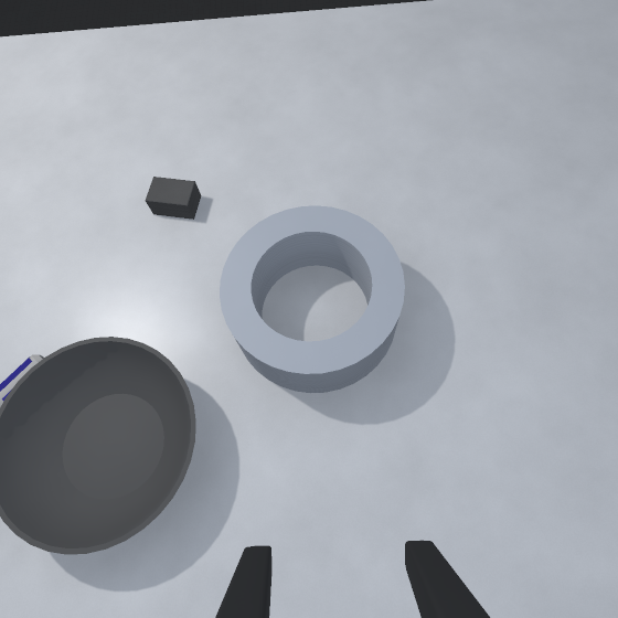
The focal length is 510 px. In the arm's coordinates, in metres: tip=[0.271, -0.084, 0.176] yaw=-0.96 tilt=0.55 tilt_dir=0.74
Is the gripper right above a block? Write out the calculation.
Block: pixel (173, 198)
Where the gripper would land: (340, 535)
Gap right in the picture ≈ -0.112 m
Gap up in the picture ≈ 0.237 m
Picture right, in the arm's axes = (cos(yaw), sin(yaw)) = (cos(-0.96), sin(-0.96)) = (0.574, -0.819)
Picture up, in the arm's axes = (-sin(yaw), cos(yaw)) = (0.819, 0.574)
Move = gap right × picture right + gap up × picture up = -0.112 × (0.574, -0.819) + 0.237 × (0.819, 0.574) = (0.130, 0.228) m
Target = tip + move = (0.271, -0.084) + (0.130, 0.228) = (0.401, 0.144) m
Length of the move = √(0.130² + 0.228²) = 0.262 m
Lined up (within 0.02 m)? 0.262 ≥ 0.02, so no
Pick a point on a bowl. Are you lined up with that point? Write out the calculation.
Bowl: pixel (93, 445)
Where the gripper would land: (340, 535)
Gap right in the picture ≈ -0.158 m
Gap up in the picture ≈ 0.059 m
Picture right, in the arm's axes = (cos(yaw), sin(yaw)) = (cos(-0.96), sin(-0.96)) = (0.574, -0.819)
Picture up, in the arm's axes = (-sin(yaw), cos(yaw)) = (0.819, 0.574)
Move = gap right × picture right + gap up × picture up = -0.158 × (0.574, -0.819) + 0.059 × (0.819, 0.574) = (-0.042, 0.163) m
Target = tip + move = (0.271, -0.084) + (-0.042, 0.163) = (0.229, 0.079) m
Length of the move = √((-0.042)² + 0.163²) = 0.168 m
Lined up (within 0.02 m)? 0.168 ≥ 0.02, so no
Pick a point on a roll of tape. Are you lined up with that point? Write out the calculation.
Roll of tape: pixel (302, 248)
Where the gripper would land: (340, 535)
Gap right in the picture ≈ -0.016 m
Gap up in the picture ≈ 0.183 m
Picture right, in the arm's axes = (cos(yaw), sin(yaw)) = (cos(-0.96), sin(-0.96)) = (0.574, -0.819)
Picture up, in the arm's axes = (-sin(yaw), cos(yaw)) = (0.819, 0.574)
Move = gap right × picture right + gap up × picture up = -0.016 × (0.574, -0.819) + 0.183 × (0.819, 0.574) = (0.141, 0.118) m
Target = tip + move = (0.271, -0.084) + (0.141, 0.118) = (0.412, 0.034) m
Length of the move = √(0.141² + 0.118²) = 0.184 m
Lined up (within 0.02 m)? 0.184 ≥ 0.02, so no
